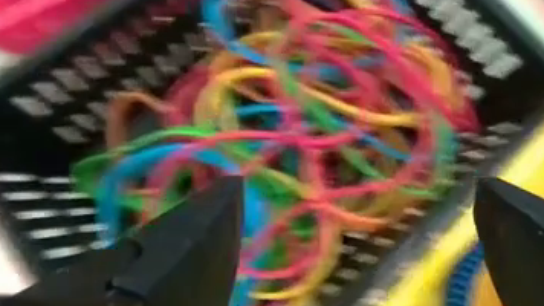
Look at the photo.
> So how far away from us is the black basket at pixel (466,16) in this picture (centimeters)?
Roughly 16.6cm
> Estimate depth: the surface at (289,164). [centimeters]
Roughly 16.2cm
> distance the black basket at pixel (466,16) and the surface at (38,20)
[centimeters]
Roughly 14.2cm
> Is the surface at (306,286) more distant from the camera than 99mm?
Yes
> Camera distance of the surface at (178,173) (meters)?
Roughly 0.168m
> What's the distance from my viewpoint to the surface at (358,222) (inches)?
Roughly 6.2in
